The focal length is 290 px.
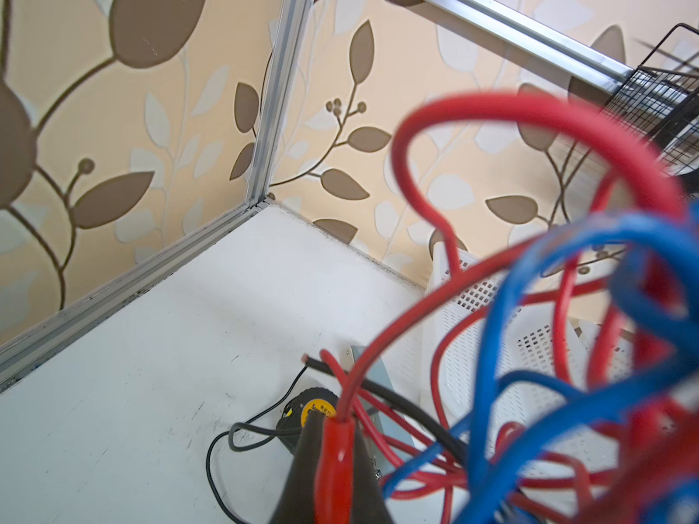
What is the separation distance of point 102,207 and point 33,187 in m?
0.08

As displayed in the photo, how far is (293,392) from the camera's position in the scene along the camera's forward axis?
35.2 cm

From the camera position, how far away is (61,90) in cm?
24.4

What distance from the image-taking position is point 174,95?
0.36 metres

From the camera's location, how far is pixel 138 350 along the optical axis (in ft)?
1.03

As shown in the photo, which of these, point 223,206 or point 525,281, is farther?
point 223,206

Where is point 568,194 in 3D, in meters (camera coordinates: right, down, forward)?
(0.362, -0.106, 0.510)

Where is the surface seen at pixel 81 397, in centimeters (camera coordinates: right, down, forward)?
(-25.6, 12.0, 26.3)

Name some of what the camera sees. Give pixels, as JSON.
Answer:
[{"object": "red cable", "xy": [335, 453]}]

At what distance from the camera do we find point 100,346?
0.983 feet

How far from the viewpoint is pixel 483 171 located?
529 mm

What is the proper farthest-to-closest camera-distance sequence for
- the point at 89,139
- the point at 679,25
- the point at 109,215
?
the point at 679,25 → the point at 109,215 → the point at 89,139

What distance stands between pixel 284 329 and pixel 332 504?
36.8 cm

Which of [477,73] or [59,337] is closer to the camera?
[59,337]

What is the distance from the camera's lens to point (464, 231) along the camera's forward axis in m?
0.58

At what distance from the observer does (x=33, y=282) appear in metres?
0.30

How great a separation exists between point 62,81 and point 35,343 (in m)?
0.25

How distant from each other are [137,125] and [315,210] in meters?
0.37
